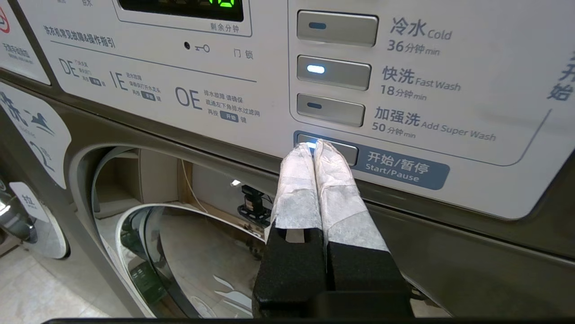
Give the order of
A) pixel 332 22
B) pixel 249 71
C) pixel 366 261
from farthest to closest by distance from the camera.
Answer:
pixel 249 71, pixel 332 22, pixel 366 261

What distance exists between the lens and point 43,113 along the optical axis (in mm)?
262

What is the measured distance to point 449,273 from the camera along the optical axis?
0.149 meters

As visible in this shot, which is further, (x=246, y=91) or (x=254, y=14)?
(x=246, y=91)

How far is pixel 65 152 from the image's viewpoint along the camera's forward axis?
0.301 meters

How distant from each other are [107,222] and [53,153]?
0.120 meters

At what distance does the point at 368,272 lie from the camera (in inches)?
2.88

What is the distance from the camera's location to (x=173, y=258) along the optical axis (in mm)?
475

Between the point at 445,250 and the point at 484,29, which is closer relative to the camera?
the point at 484,29

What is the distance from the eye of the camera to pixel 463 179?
4.77 inches

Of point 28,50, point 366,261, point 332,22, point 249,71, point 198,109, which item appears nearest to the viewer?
point 366,261

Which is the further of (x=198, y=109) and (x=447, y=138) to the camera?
(x=198, y=109)

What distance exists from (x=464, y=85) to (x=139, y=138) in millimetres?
197

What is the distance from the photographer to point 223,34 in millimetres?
131

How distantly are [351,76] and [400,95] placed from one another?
0.020 m

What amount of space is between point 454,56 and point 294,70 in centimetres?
6.1

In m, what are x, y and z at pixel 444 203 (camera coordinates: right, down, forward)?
(0.072, 0.018, 0.132)

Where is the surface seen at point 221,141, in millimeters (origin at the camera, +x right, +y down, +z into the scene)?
(-39, -13, 169)

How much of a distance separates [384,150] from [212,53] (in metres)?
0.094

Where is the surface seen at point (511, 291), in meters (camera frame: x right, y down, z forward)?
(0.109, 0.063, 0.140)

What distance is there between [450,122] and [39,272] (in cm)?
150.2

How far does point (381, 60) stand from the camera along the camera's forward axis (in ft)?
0.358

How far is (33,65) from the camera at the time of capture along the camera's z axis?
0.721ft
